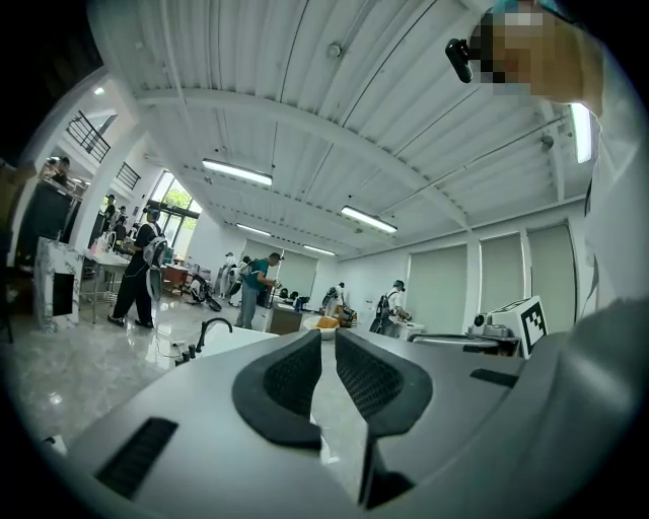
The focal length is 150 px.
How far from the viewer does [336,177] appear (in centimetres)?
225.6

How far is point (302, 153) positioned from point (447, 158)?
1.868 m

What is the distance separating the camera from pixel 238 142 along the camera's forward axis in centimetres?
172.1

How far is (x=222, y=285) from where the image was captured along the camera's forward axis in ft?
14.203

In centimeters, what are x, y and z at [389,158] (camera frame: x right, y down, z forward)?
(77.6, -119.1, 159.9)

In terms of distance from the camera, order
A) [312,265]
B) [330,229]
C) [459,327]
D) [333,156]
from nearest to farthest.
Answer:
[333,156], [459,327], [330,229], [312,265]

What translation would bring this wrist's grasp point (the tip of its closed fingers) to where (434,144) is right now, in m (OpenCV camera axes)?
(1.204, -1.309, 1.161)

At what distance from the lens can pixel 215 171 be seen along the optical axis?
2474 mm

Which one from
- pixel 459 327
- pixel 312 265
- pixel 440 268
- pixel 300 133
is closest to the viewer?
pixel 300 133

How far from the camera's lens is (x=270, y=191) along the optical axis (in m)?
2.970

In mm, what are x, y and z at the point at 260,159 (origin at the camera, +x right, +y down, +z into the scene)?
(-1026, -1519, 2060)

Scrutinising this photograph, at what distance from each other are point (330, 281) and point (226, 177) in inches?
159.94

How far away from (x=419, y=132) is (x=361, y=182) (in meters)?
1.137

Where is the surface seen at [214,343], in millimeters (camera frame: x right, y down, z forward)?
(-941, 733, 1030)

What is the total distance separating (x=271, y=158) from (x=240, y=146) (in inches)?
19.55

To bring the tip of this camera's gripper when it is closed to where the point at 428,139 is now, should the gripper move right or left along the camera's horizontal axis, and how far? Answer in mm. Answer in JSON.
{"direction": "right", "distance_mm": 1108}

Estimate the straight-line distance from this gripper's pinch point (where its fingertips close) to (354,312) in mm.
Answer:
4588

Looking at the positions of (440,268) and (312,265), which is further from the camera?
(312,265)

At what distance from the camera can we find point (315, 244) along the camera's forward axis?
5008mm

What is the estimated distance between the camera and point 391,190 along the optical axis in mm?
2219

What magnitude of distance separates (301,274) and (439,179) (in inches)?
165.46

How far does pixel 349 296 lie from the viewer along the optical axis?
5.175m

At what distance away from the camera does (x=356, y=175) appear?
2.114 meters

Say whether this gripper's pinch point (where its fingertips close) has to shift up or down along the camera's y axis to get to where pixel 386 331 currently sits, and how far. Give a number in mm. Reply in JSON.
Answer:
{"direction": "down", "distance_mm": 1497}

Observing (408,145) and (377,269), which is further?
(377,269)

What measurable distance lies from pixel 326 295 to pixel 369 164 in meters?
4.036

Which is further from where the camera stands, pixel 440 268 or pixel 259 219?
pixel 259 219
